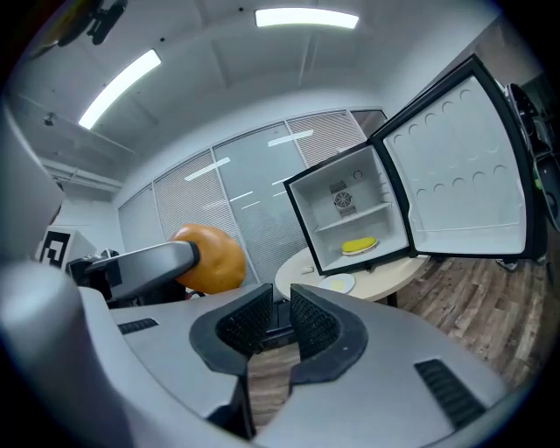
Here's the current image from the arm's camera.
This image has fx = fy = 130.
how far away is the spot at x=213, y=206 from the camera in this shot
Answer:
148.9cm
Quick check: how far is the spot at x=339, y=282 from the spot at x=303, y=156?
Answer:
147.6cm
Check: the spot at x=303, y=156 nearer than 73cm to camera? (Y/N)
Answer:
N
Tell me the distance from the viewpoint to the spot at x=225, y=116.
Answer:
150.8cm
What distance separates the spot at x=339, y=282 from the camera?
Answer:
46.0cm
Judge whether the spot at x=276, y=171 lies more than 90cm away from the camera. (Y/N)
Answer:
Y
